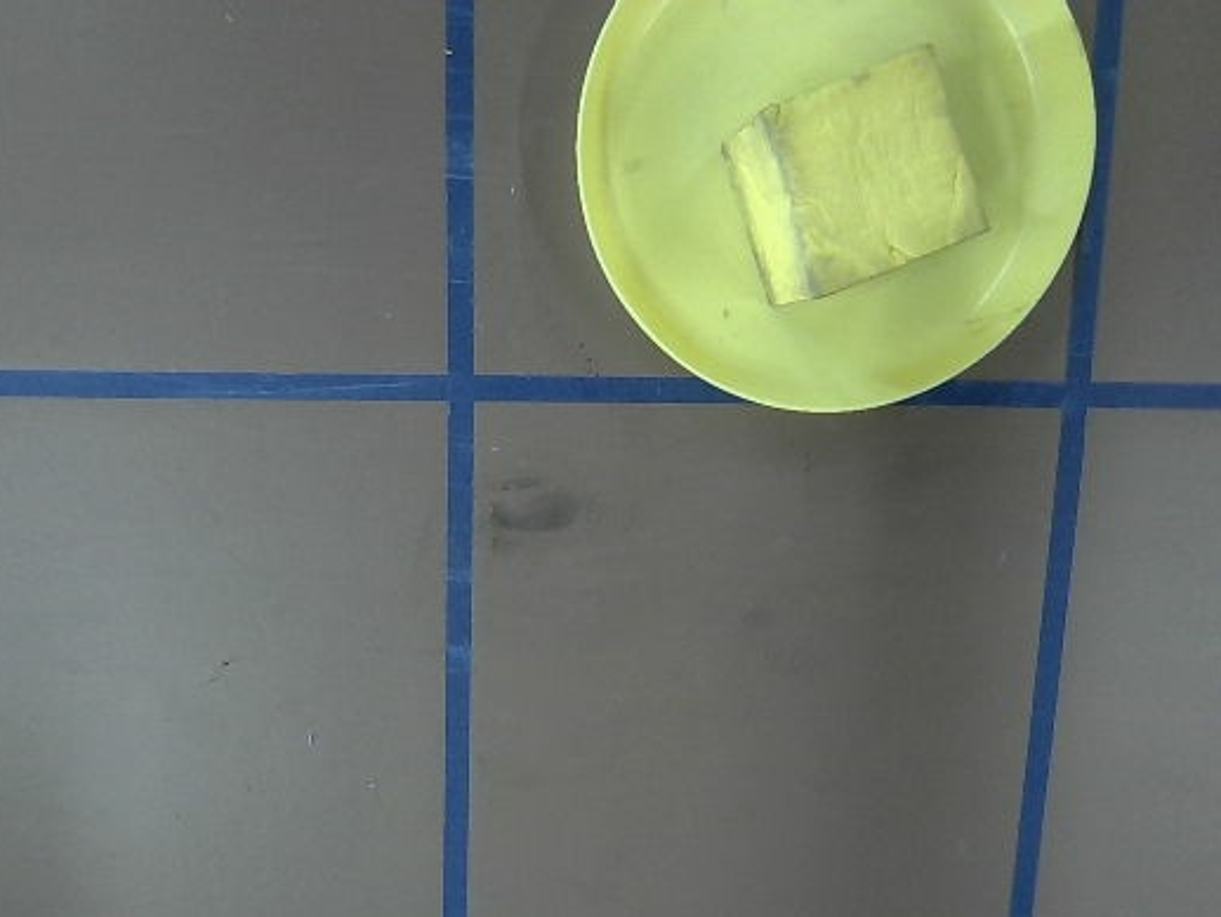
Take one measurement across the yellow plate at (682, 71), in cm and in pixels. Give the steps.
Physical size ≈ 17.9 cm
Edge pixels: (583, 206), (1083, 206)
Size in the image = 1083 − 583 = 500 px
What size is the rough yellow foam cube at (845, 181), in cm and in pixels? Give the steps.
Physical size ≈ 7.3 cm
Edge pixels: (747, 221), (955, 138)
Size in the image = √((955 − 747)² + (221 − 138)²) = 224 px
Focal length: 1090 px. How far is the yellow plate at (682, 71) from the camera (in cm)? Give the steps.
Depth = focal length × physical size ÷ size in the image = 1090 × 17.9 ÷ 500 = 39.0 cm
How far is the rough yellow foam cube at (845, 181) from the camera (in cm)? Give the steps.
Depth = focal length × physical size ÷ size in the image = 1090 × 7.3 ÷ 224 = 35.5 cm
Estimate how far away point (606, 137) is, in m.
0.39
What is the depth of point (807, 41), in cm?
39.0
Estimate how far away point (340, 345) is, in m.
0.41
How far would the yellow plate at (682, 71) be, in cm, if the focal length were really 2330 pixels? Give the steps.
Depth = focal length × physical size ÷ size in the image = 2330 × 17.9 ÷ 500 = 83.4 cm
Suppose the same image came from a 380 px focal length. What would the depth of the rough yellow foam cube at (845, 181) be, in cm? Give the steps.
Depth = focal length × physical size ÷ size in the image = 380 × 7.3 ÷ 224 = 12.4 cm
